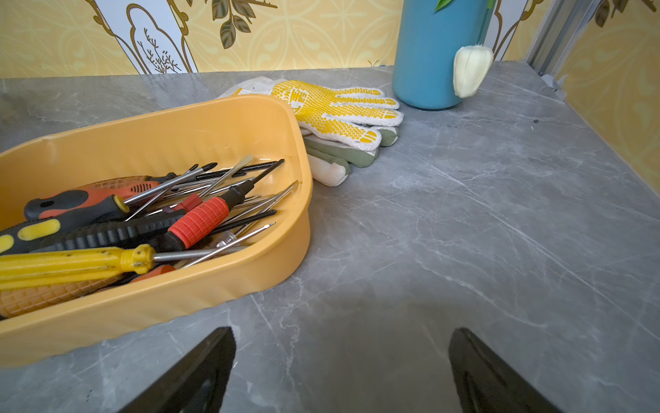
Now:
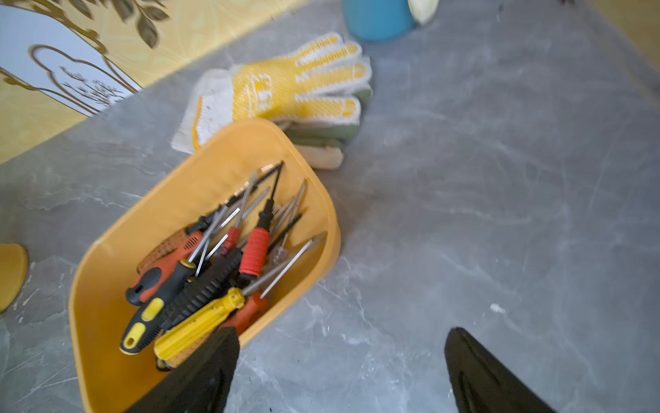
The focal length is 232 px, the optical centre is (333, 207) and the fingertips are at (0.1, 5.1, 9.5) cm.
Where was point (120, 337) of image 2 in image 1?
out of view
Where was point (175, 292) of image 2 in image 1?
[82, 224]
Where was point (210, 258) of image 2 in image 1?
[151, 214]
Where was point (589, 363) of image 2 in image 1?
out of view
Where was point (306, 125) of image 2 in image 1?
[323, 139]
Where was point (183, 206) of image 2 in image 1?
[159, 153]
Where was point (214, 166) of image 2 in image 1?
[213, 128]
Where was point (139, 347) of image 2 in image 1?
out of view
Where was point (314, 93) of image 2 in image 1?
[341, 117]
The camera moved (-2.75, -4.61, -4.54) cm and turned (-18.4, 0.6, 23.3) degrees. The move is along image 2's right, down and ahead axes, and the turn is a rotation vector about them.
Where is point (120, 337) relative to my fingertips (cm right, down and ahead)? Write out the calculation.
Match in image 1: out of view, so can't triangulate
Depth by eye ≈ 23.3 cm
Right of the camera ≈ -21.6 cm
Down from the camera ≈ 12.2 cm
Offset = (right, down, depth) − fingertips = (-21.6, 12.2, 23.3) − (0.1, 5.1, 9.5) = (-21.7, 7.1, 13.8) cm
Between the fingers? no
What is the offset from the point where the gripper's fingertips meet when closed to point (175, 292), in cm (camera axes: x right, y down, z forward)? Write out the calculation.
Match in image 1: (82, 224)
Lens distortion: small
Without the rotation = (82, 224) rotated by (18.4, -0.6, -23.3) degrees = (99, 248)
Shift in x = 99 − 175 = -76 px
Pixels from centre = 99 − 333 = -234 px
Depth = (focal length × move right − pixels from centre × move ahead) ÷ shift = (232 × (-2.75) − (-234) × (-4.54)) ÷ (-76) = (-638 − 1062.36) ÷ (-76) = -1700.36 ÷ (-76) = 22.4 cm
Right of the camera ≈ -15.3 cm
Down from the camera ≈ 7.7 cm
Offset = (right, down, depth) − fingertips = (-15.3, 7.7, 22.4) − (0.1, 5.1, 9.5) = (-15.4, 2.6, 12.9) cm
Between the fingers? no
